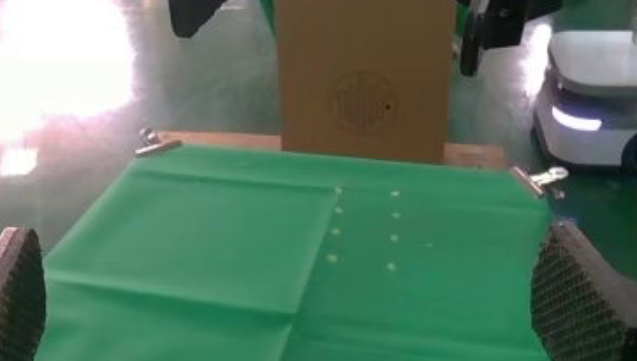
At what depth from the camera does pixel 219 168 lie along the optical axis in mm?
1070

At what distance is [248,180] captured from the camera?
1.05 metres

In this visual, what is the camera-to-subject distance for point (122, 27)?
3.42 m

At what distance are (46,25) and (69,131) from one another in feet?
3.32

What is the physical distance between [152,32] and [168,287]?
8.927 ft

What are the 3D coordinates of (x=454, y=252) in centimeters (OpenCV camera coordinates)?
(16.0, 8.7, 93.5)

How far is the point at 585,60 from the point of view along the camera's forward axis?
2.15 m

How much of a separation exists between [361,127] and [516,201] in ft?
2.30

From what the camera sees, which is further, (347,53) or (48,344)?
(347,53)

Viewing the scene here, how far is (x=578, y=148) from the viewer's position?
2.15 m

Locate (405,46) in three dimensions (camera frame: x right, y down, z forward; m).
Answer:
(0.172, -0.272, 1.600)

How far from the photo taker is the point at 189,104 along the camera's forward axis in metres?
2.82

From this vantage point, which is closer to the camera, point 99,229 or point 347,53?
point 99,229

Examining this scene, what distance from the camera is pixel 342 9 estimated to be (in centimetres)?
156.5

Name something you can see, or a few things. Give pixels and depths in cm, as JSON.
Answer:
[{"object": "cardboard box", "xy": [365, 69], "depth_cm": 162.8}]

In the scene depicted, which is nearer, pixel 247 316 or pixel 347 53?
pixel 247 316

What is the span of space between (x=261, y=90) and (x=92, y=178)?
2.781ft

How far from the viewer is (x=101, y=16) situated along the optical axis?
137.57 inches
